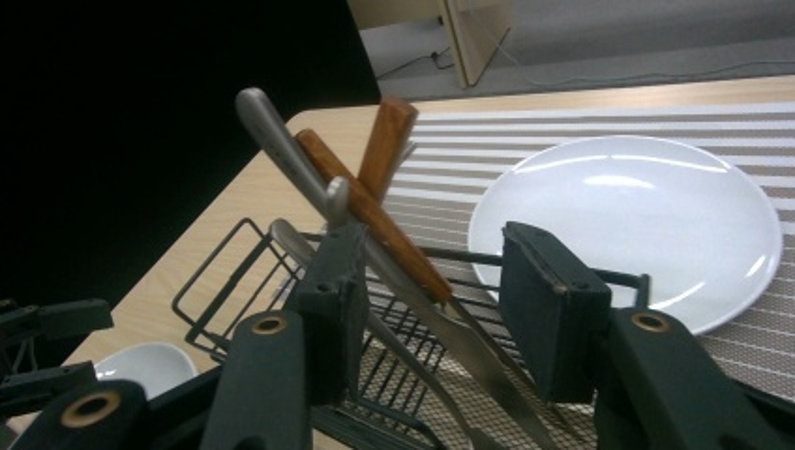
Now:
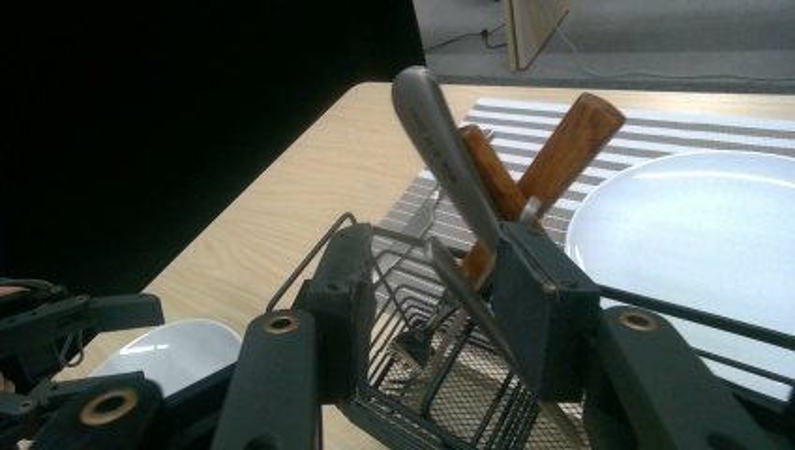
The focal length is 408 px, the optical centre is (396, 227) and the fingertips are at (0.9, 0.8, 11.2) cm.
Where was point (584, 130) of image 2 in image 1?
[388, 123]
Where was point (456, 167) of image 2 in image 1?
[294, 163]
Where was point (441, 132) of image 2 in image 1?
[277, 136]
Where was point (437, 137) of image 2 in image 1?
[275, 140]
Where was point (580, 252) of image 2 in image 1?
[479, 239]
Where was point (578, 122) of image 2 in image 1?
[383, 118]
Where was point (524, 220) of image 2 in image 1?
[327, 201]
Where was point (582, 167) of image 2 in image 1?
[398, 153]
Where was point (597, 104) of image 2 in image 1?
[394, 102]
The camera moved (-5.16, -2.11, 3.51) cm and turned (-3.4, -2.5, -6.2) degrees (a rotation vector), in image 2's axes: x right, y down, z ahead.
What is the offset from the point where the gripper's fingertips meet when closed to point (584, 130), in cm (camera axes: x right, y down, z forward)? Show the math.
In image 1: (388, 123)
Lens distortion: small
Without the rotation = (388, 123) rotated by (3.4, 2.5, 6.2) degrees = (419, 97)
Disparity in x = 419 − 584 = -165 px
Pixels from centre = 419 − 396 = 23 px
Depth = (focal length × move right − pixels from centre × move ahead) ÷ disparity = (408 × (-5.16) − 23 × 3.51) ÷ (-165) = (-2105.28 − 80.73) ÷ (-165) = -2186.01 ÷ (-165) = 13.2 cm
Right of the camera = (x − centre x) × depth ÷ focal length = (584 − 396) × 13.2 ÷ 408 = 6.1 cm
Down from the camera = (y − centre y) × depth ÷ focal length = (130 − 227) × 13.2 ÷ 408 = -3.1 cm
From the fingertips = (right, down, depth) − fingertips = (6.1, -3.1, 13.2) − (0.9, 0.8, 11.2) = (5.2, -3.9, 2.0) cm
Between the fingers? no
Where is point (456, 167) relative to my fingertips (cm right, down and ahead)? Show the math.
In image 1: (294, 163)
Lens distortion: small
Without the rotation = (294, 163) rotated by (3.4, 2.5, 6.2) degrees = (320, 129)
Disparity in x = 320 − 456 = -136 px
Pixels from centre = 320 − 396 = -76 px
Depth = (focal length × move right − pixels from centre × move ahead) ÷ disparity = (408 × (-5.16) − (-76) × 3.51) ÷ (-136) = (-2105.28 − (-266.76)) ÷ (-136) = -1838.52 ÷ (-136) = 13.5 cm
Right of the camera = (x − centre x) × depth ÷ focal length = (456 − 396) × 13.5 ÷ 408 = 2.0 cm
Down from the camera = (y − centre y) × depth ÷ focal length = (167 − 227) × 13.5 ÷ 408 = -2.0 cm
From the fingertips = (right, down, depth) − fingertips = (2.0, -2.0, 13.5) − (0.9, 0.8, 11.2) = (1.1, -2.8, 2.3) cm
Between the fingers? no
